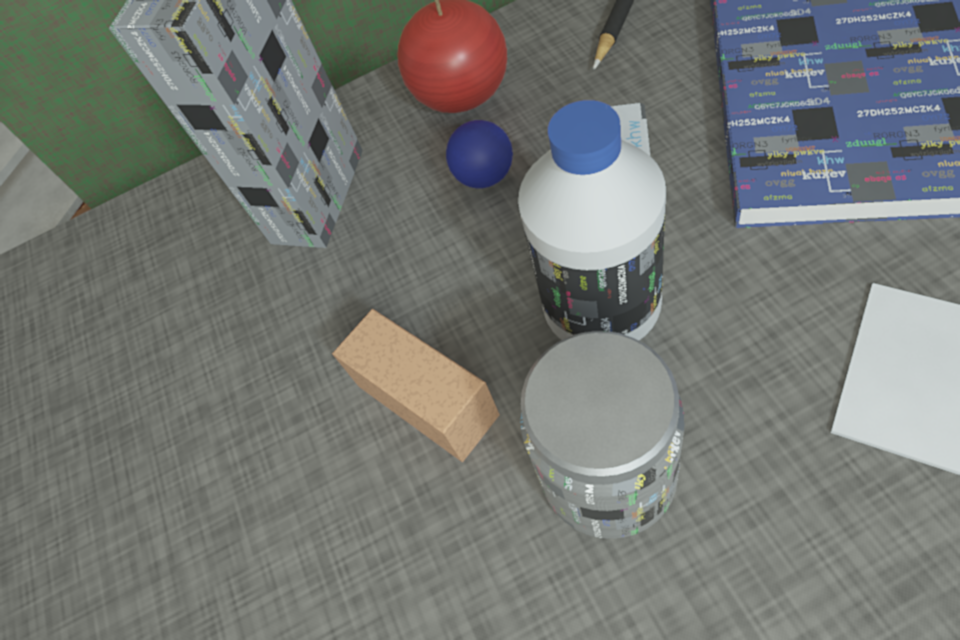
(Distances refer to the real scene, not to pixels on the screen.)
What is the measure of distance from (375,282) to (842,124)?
29.4 cm

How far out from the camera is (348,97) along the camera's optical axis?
549mm

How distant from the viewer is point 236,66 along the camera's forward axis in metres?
0.370

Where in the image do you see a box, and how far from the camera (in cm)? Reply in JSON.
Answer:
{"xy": [418, 384], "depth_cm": 36.5}

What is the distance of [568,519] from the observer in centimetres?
34.2

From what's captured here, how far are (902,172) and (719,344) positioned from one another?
0.141m

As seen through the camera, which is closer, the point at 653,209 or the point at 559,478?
the point at 559,478

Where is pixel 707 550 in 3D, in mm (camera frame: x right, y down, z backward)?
(107, 108, -341)

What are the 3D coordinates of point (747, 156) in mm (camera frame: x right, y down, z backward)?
(157, -96, -428)

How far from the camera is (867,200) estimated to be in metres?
0.397

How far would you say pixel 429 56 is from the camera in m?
0.465

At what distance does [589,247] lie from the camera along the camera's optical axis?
12.60 inches

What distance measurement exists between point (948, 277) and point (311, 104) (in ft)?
1.222

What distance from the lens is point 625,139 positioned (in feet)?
1.557

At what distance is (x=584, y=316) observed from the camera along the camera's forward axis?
37.1cm

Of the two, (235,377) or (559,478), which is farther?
(235,377)

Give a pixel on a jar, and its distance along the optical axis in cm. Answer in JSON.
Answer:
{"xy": [604, 432], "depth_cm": 28.0}

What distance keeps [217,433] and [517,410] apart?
0.177 m

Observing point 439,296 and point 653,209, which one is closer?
point 653,209
